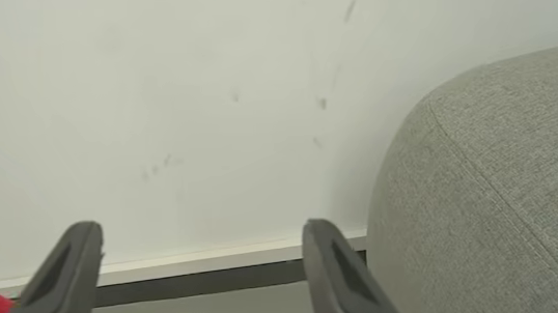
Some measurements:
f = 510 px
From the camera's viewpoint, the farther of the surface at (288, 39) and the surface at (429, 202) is the surface at (288, 39).
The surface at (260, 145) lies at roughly 558 millimeters from the camera.
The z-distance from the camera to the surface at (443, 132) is 354 millimeters.
